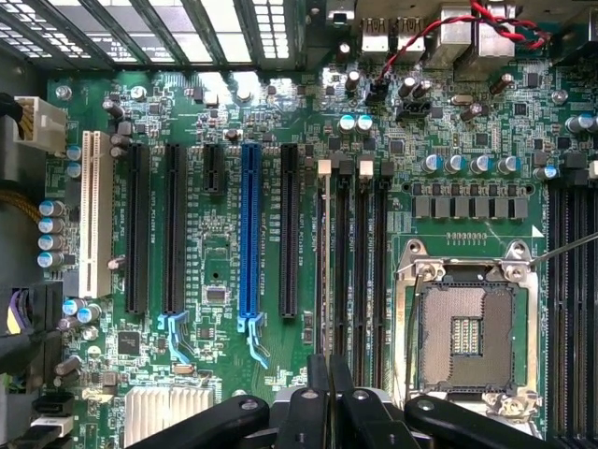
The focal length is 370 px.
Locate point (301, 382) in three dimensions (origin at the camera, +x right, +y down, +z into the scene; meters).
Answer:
(0.002, 0.082, 0.197)

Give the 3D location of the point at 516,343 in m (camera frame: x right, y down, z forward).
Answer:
(0.117, 0.062, 0.196)

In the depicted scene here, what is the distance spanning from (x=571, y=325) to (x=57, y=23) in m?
0.291

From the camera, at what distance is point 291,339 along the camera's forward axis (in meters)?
0.198

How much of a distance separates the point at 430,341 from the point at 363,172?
0.319 feet

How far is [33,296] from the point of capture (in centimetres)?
18.0

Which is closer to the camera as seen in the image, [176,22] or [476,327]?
[176,22]

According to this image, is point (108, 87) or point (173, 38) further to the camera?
point (108, 87)

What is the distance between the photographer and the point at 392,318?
197 mm

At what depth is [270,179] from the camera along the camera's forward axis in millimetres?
200

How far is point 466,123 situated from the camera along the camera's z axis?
198 millimetres

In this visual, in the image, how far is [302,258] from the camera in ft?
0.652

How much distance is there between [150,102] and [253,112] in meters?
0.057

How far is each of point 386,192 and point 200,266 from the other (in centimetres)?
10.8

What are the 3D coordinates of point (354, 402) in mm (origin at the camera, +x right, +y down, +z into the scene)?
(15, 47, 100)

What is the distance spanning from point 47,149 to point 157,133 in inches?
2.22

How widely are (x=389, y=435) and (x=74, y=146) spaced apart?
0.201m

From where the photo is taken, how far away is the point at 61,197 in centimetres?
20.1

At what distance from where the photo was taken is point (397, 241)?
198 millimetres

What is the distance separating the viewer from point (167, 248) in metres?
0.195
